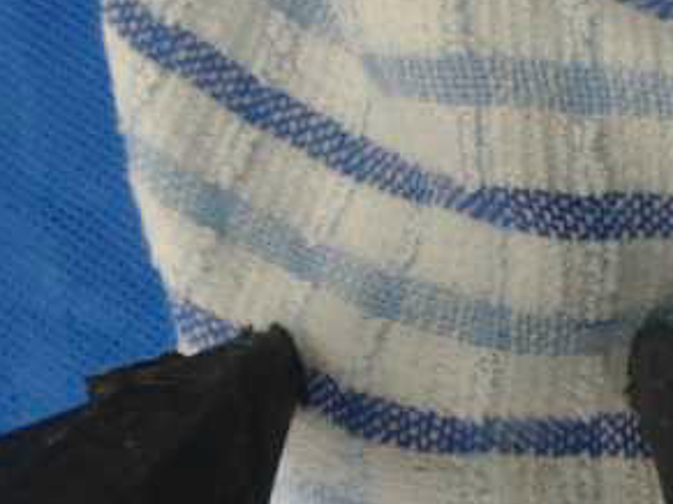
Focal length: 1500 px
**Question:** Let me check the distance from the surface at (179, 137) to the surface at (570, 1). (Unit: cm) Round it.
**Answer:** 5 cm

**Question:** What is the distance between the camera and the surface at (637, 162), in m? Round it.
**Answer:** 0.17 m

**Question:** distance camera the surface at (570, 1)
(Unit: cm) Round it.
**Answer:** 17 cm

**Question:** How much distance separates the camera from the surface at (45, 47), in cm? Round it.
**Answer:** 20 cm

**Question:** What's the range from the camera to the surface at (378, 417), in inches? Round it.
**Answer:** 7 in

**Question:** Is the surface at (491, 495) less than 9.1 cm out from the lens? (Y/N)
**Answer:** N

